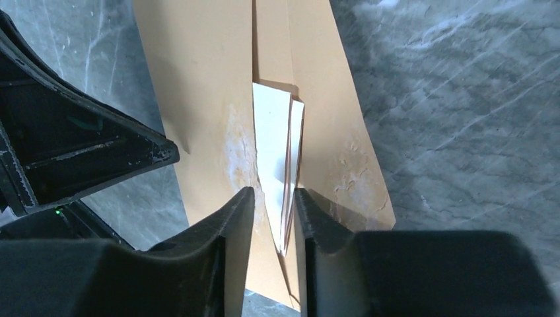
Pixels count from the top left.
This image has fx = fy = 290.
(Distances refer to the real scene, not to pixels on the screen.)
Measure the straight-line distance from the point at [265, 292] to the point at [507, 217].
16.7 cm or so.
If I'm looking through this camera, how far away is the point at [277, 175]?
I'd say 16.6 cm.
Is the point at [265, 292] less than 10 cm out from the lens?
No.
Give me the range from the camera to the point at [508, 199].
11.4 cm.
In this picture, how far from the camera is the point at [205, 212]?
It's about 22.3 cm away.
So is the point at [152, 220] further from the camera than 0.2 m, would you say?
Yes.
